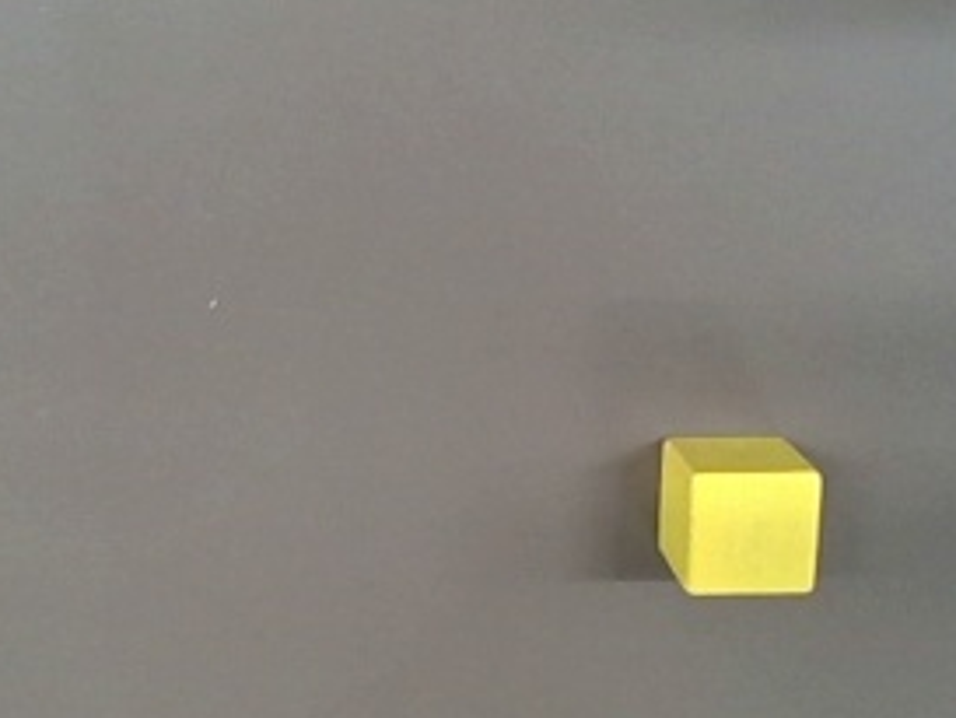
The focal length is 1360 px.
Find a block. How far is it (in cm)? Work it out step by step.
Position in the image: (744, 499)
Opposite edges: (660, 516), (817, 516)
Apparent size = 817 - 660 = 157 px
Real size ≈ 5.9 cm
Distance = focal length * real size / apparent size = 1360 * 5.9 / 157 = 51.1 cm
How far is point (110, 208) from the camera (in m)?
0.538
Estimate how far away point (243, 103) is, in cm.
52.7
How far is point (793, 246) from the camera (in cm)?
53.6
